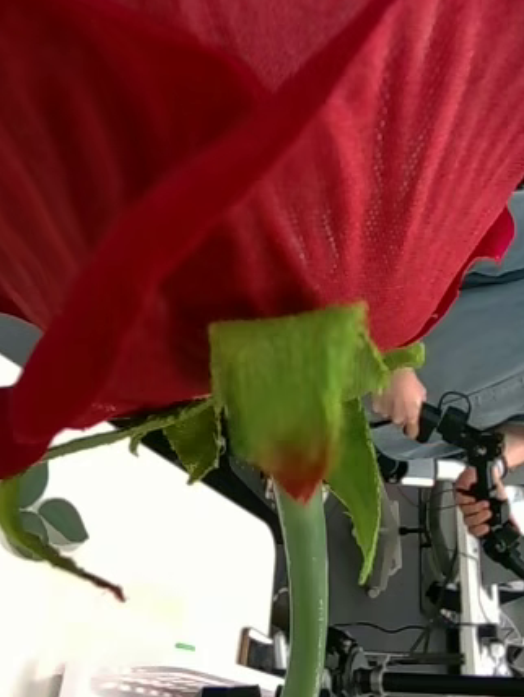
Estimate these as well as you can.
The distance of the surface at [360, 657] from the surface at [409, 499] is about 116.6 inches.
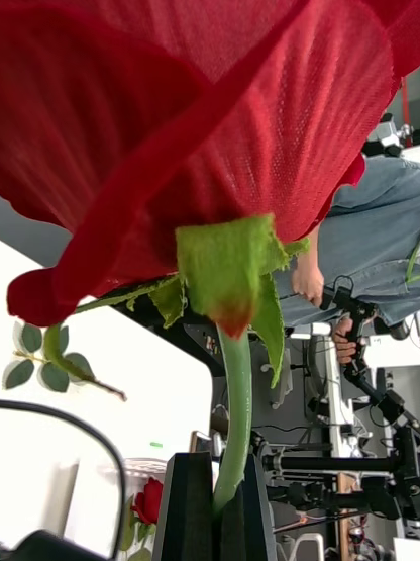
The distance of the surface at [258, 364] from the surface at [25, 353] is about 119.6 inches.
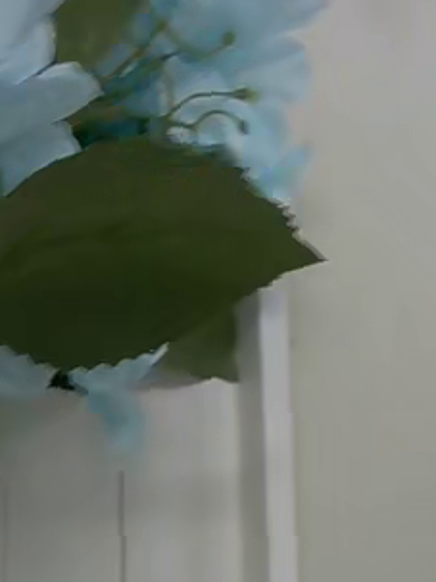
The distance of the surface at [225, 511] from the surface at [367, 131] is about 8.3 inches.
